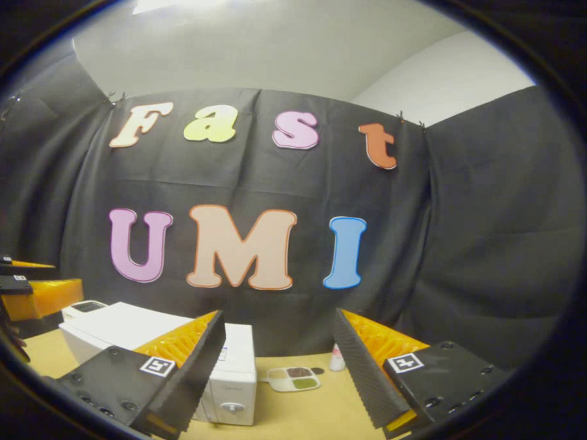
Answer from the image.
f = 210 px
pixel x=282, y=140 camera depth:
82.0 cm
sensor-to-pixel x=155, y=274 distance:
59.5 cm
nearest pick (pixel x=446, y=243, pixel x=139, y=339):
pixel x=139, y=339
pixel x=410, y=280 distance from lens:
84.6 cm
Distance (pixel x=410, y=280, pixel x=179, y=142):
124.1 cm
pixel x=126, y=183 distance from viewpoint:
62.8 cm
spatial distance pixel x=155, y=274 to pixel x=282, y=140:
77.5 cm
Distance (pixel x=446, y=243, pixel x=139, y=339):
113.3 cm
